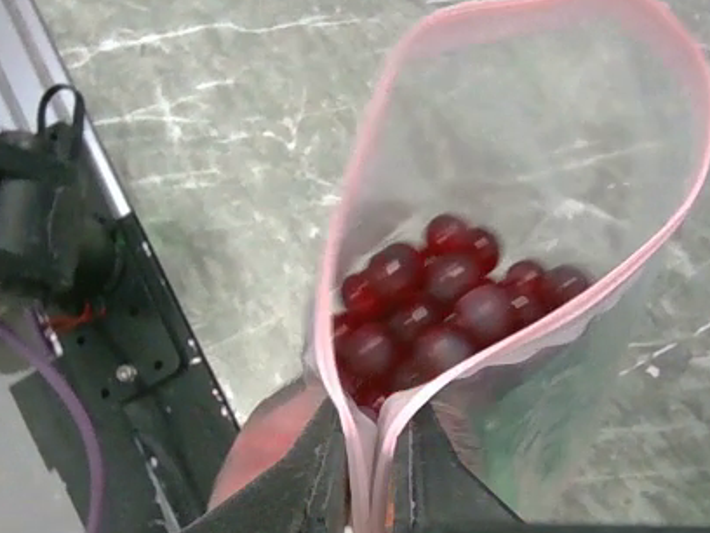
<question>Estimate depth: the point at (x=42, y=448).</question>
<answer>20.2 inches</answer>
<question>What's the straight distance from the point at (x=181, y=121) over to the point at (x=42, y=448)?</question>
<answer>9.6 inches</answer>
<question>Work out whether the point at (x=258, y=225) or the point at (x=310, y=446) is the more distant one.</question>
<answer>the point at (x=258, y=225)</answer>
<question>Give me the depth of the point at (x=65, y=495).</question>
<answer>19.8 inches</answer>
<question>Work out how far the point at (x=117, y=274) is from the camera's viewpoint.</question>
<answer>20.6 inches</answer>
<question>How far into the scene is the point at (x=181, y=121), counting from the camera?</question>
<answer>21.8 inches</answer>
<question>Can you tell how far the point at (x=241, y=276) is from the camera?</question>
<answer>20.6 inches</answer>
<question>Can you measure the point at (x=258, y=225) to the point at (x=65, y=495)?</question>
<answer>8.7 inches</answer>
